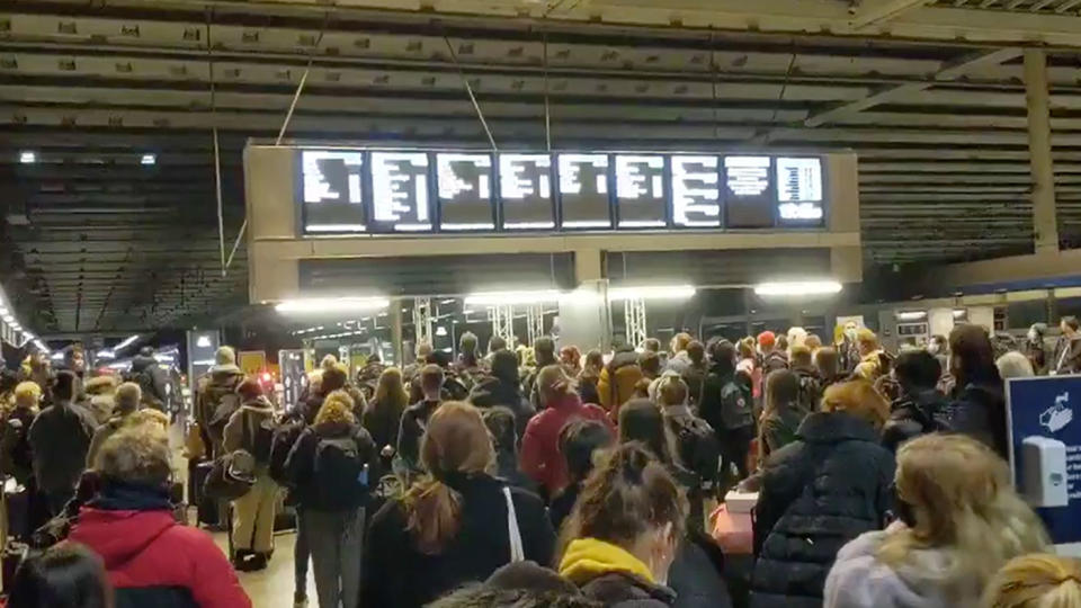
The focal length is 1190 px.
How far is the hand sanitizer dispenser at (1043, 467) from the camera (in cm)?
363.5
